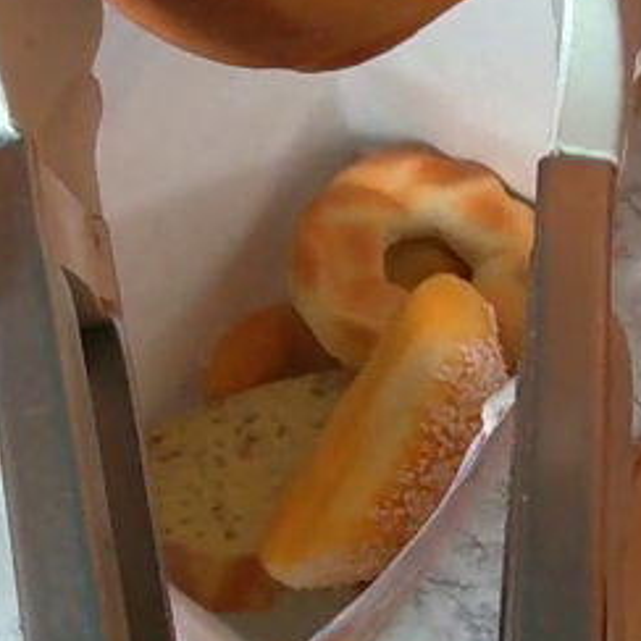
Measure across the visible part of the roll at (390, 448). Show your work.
Physical size ≈ 10.7 cm
Edges: (304, 590), (482, 298)
Size in pixels = sqrt((482 - 304)^2 + (590 - 298)^2) = 342 px
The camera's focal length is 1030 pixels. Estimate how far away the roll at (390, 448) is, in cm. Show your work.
Depth = focal length * physical size / size in pixels = 1030 * 10.7 / 342 = 32.2 cm
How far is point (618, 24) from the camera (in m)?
0.089
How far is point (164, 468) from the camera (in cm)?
37.9
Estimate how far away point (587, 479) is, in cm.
7.8
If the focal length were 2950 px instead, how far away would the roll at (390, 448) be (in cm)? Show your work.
Depth = focal length * physical size / size in pixels = 2950 * 10.7 / 342 = 92.3 cm
